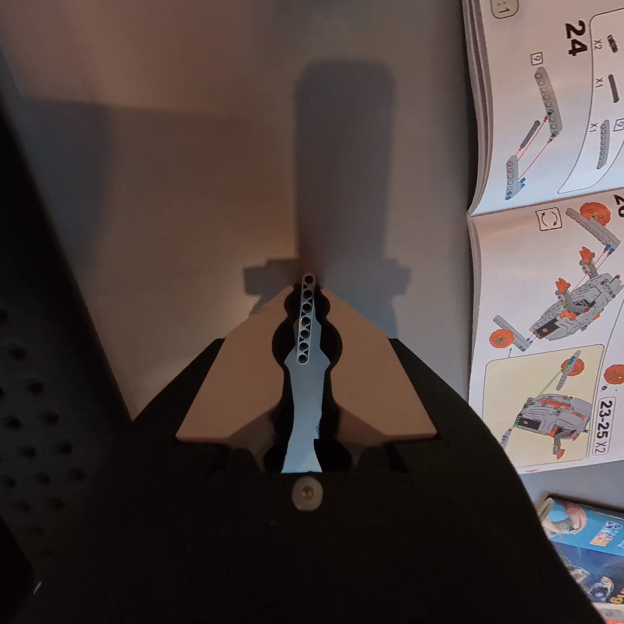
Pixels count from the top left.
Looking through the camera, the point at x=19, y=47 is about 0.123 metres away.
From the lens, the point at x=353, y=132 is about 0.133 metres away.
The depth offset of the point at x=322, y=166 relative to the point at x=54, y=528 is -0.042 metres.
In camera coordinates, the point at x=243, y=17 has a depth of 0.120 metres.
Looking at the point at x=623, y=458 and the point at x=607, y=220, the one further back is the point at x=623, y=458.
